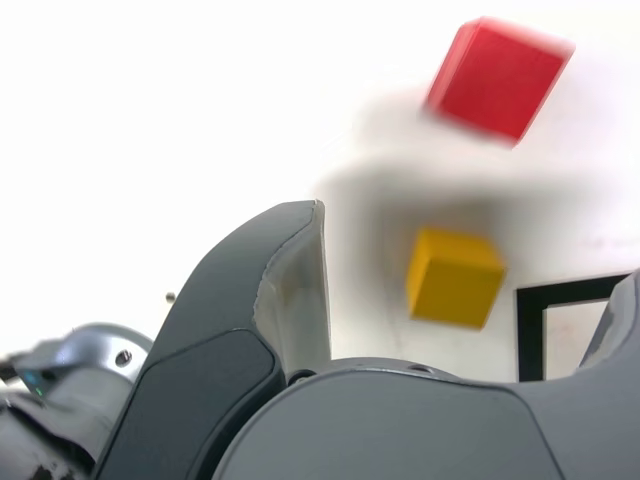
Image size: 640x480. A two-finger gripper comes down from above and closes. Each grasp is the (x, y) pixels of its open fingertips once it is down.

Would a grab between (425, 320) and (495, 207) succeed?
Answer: Yes

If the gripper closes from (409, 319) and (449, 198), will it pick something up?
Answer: Yes

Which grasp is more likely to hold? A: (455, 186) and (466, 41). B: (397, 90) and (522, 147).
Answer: B

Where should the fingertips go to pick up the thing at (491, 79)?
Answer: [[419, 30], [537, 129]]

